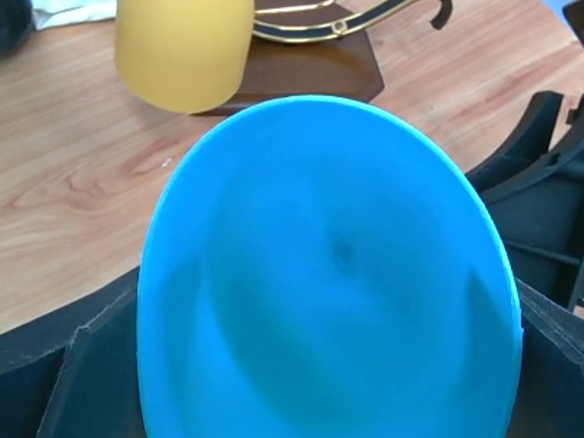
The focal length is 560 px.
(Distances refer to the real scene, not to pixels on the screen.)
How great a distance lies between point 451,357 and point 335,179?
0.162 feet

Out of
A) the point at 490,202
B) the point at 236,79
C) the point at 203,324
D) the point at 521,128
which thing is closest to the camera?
the point at 203,324

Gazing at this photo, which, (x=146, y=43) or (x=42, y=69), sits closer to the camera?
(x=146, y=43)

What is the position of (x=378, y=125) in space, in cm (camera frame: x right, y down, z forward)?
(1.8, -1.9, 11.4)

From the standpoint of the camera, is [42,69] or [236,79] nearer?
[236,79]

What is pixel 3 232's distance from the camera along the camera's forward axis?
39.4 cm

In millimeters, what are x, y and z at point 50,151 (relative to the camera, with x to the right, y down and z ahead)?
(-178, -51, 428)

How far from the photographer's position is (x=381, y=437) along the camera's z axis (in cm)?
13.0

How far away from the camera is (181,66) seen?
1.048 feet

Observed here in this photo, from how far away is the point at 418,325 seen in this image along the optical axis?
138 millimetres

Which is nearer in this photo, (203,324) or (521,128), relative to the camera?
(203,324)

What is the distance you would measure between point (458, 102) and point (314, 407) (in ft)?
1.566

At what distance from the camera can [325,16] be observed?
541mm

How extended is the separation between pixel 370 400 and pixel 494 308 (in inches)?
1.60

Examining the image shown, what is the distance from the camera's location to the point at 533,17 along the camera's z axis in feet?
2.137

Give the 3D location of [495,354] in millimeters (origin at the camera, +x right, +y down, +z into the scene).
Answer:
(43, 29, 116)

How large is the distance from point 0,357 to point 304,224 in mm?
76

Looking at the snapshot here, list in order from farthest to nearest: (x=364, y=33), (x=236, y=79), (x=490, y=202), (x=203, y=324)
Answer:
(x=364, y=33) → (x=236, y=79) → (x=490, y=202) → (x=203, y=324)

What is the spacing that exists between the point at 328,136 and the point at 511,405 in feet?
0.218

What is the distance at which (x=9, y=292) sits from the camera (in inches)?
14.90

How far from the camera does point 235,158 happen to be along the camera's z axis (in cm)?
12.1

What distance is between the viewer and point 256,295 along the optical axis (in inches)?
5.59
